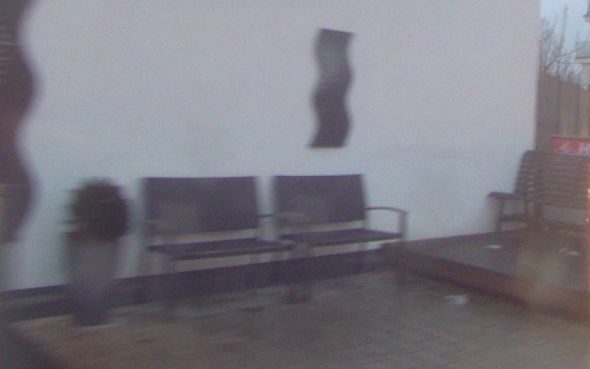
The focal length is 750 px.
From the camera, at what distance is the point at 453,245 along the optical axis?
7.48 meters

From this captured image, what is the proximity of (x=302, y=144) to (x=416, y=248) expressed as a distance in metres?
1.47

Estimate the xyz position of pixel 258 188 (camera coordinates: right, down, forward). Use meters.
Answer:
(-0.29, 0.03, 6.17)

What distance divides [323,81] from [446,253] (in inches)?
85.7

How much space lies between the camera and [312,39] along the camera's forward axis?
21.1 feet

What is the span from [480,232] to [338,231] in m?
1.97

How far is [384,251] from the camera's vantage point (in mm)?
7177

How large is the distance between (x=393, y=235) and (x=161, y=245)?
2138 mm

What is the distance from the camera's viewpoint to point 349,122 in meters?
6.88

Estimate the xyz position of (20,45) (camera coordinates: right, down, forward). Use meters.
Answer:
(-1.76, -0.87, 4.94)

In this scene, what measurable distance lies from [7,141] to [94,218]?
2.44 feet

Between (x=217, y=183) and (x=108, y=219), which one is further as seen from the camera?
(x=217, y=183)

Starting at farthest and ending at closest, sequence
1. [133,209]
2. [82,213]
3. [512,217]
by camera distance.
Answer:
[512,217] → [133,209] → [82,213]

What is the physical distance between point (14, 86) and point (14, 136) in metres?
0.31

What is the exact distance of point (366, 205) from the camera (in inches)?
270

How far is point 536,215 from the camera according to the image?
26.7 ft

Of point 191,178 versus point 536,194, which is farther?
point 536,194

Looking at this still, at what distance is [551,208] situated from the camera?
28.0 feet

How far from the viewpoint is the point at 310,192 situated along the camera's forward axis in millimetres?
6497

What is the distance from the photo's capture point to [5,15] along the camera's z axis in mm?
4866

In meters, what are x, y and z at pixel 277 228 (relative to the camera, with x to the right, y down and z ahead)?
(-0.14, 0.35, 6.39)

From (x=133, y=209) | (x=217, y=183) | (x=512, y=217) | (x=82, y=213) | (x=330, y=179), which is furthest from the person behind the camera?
(x=512, y=217)

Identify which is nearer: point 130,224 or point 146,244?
point 130,224
